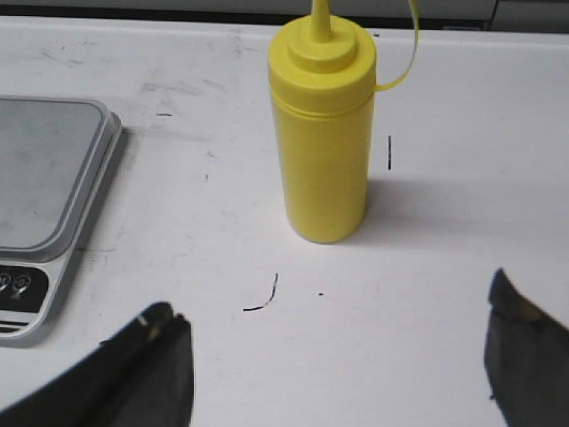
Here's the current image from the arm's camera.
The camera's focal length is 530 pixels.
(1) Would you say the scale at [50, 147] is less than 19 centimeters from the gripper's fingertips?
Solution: No.
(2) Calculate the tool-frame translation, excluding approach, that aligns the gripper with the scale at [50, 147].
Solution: 21.8 centimeters to the left / 4.2 centimeters down.
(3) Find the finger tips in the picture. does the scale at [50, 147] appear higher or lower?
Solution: Higher.
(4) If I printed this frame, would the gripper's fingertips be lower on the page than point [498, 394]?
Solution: No.
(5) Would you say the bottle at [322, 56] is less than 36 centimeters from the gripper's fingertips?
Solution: Yes.
